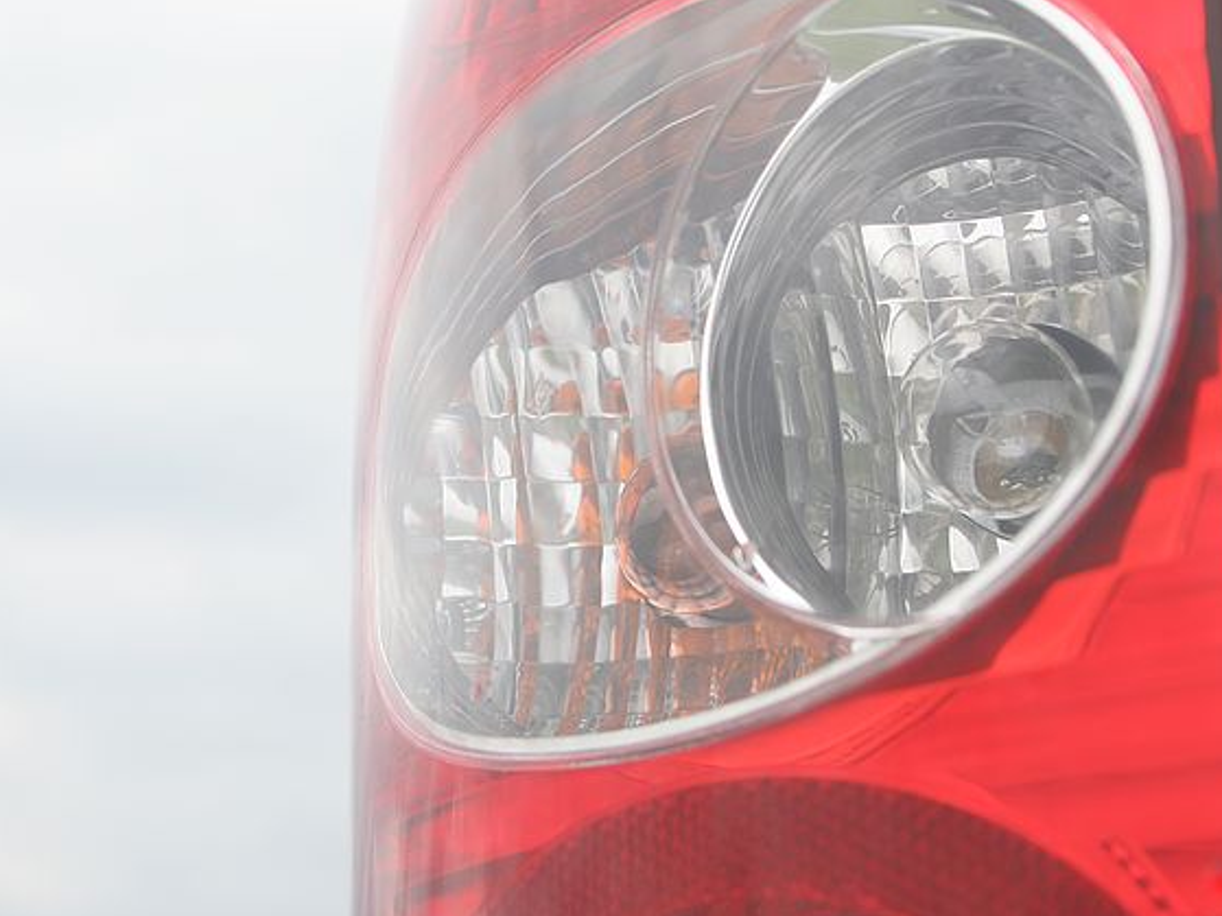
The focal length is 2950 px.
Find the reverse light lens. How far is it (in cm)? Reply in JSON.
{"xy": [761, 346], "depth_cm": 43.5}
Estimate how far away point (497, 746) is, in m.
0.45
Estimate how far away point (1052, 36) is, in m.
0.41
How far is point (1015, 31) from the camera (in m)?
0.41
